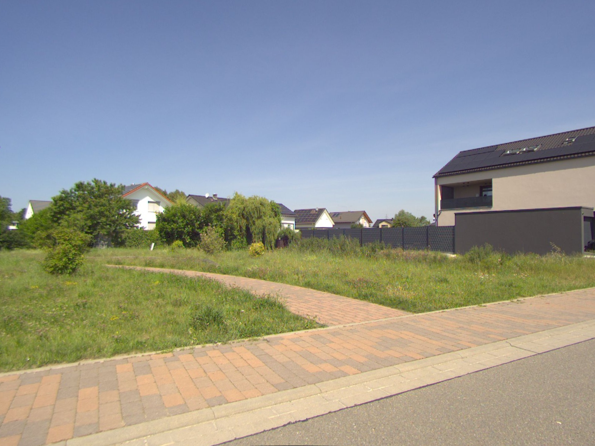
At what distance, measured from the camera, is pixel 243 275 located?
1161cm

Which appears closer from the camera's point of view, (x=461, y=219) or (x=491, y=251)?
(x=491, y=251)

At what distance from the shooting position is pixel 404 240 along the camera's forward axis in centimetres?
3346

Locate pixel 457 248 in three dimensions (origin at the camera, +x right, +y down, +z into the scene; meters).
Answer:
(12.80, 1.92, 29.31)

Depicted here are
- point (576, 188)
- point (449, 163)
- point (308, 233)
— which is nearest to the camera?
point (576, 188)

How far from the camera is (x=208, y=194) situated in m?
67.3

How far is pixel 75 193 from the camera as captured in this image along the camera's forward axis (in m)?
32.9

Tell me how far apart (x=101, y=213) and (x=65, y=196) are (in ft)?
10.4

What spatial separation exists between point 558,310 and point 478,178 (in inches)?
1112

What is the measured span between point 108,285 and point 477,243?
24.7 m

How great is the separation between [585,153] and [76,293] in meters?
30.3

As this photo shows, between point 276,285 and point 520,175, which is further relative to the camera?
point 520,175

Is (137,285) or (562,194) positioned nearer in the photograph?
(137,285)

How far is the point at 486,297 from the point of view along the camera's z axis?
7.62 m

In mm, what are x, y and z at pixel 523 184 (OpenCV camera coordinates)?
(17107, -2808, 27903)

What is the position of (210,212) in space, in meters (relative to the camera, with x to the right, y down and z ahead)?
(-9.45, -1.05, 39.61)

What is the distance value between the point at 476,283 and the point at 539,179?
22.7m

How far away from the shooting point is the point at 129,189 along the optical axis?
48050 mm

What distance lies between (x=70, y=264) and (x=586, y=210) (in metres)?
29.3

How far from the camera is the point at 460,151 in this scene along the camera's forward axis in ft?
116

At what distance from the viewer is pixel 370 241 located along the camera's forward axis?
3422cm

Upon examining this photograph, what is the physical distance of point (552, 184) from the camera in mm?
26250

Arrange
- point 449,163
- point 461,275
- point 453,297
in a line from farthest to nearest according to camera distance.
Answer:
point 449,163, point 461,275, point 453,297
